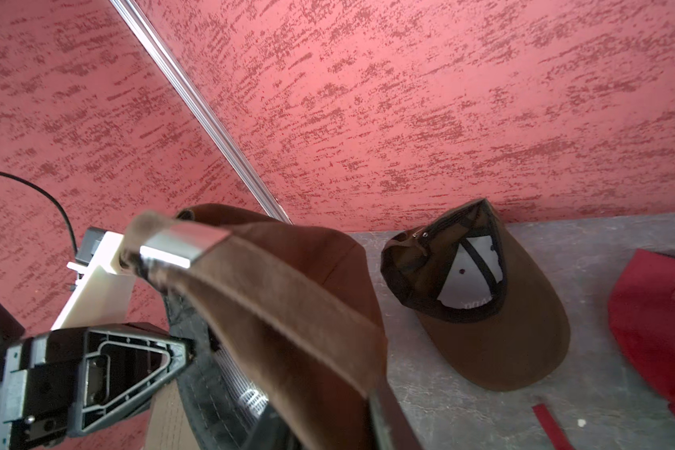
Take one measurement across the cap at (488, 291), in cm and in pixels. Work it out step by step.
True size ≈ 16.0 cm
Opposite edges: (430, 336), (532, 259)
Apparent size = √((532 - 430)² + (336 - 259)²) = 128 px
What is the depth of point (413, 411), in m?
0.343
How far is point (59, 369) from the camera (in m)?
0.185
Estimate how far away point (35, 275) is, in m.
0.492
